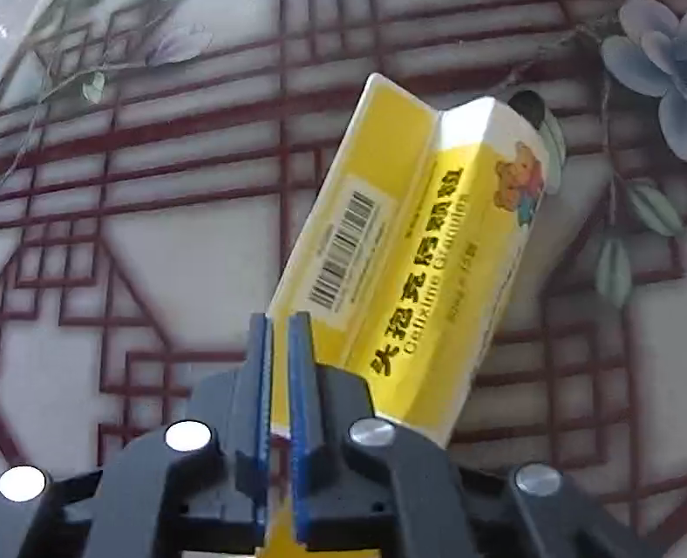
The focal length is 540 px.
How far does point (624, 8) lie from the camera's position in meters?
0.191

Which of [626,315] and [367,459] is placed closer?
[367,459]

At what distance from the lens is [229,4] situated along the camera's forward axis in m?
0.237

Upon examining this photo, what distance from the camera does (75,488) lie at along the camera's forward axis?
2.78 inches

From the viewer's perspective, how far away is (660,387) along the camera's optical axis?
0.158 meters

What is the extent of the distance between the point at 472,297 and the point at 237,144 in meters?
0.123

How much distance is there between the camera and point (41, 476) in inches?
2.56

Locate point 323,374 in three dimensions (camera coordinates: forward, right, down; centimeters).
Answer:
(10.1, -0.3, 1.8)

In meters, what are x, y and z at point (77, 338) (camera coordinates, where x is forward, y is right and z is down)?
(0.209, -0.112, 0.029)

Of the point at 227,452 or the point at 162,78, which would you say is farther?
the point at 162,78

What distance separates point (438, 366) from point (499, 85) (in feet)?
0.388

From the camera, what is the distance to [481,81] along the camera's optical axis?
19.8 centimetres

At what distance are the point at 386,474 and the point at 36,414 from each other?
192 mm

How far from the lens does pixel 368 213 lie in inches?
5.98

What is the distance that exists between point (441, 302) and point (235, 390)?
6.5 centimetres

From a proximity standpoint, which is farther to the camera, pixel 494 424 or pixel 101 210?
pixel 101 210

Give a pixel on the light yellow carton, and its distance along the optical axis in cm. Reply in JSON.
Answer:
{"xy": [416, 275], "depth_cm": 14.4}

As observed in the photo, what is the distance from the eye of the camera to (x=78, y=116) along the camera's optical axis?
240 millimetres
